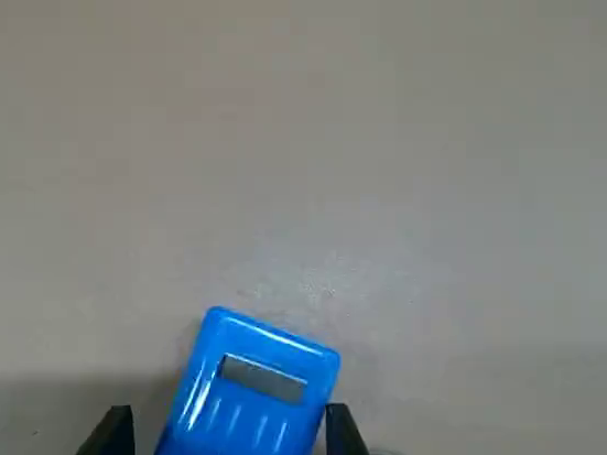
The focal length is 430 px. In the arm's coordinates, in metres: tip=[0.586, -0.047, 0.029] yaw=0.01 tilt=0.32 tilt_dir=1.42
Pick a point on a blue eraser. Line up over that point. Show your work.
Blue eraser: pixel (238, 424)
Going straight down, the gripper lands at: (232, 415)
Gap right in the image ≈ 0.002 m
Gap up in the image ≈ -0.001 m
Image right, in the arm's axes = (cos(yaw), sin(yaw)) = (cos(0.01), sin(0.01)) = (1.000, 0.010)
Image up, in the arm's axes = (-sin(yaw), cos(yaw)) = (-0.010, 1.000)
Move = gap right × image right + gap up × image up = 0.002 × (1.000, 0.010) + (-0.001) × (-0.010, 1.000) = (0.002, -0.001) m
Target = tip + move = (0.586, -0.047) + (0.002, -0.001) = (0.588, -0.048) m
Length of the move = √(0.002² + (-0.001)²) = 0.002 m
Lined up before the move (within 0.02 m)? 0.002 < 0.02, so yes
